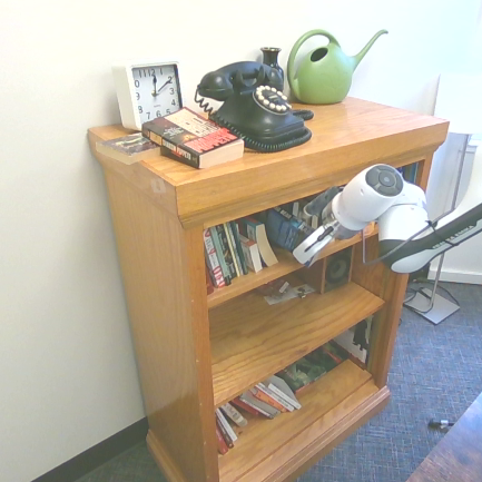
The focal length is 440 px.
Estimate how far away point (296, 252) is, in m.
0.940
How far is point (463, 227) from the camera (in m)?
0.736
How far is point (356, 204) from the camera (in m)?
0.824
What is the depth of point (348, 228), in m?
0.887
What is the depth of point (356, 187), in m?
0.816
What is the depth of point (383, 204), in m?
0.803
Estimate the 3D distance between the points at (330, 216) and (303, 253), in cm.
9.6
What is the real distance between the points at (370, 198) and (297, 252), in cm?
21.2
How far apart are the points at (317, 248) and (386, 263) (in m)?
0.144
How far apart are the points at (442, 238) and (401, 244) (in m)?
0.074
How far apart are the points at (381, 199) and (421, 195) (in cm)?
11.4
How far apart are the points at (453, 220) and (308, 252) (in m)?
0.296
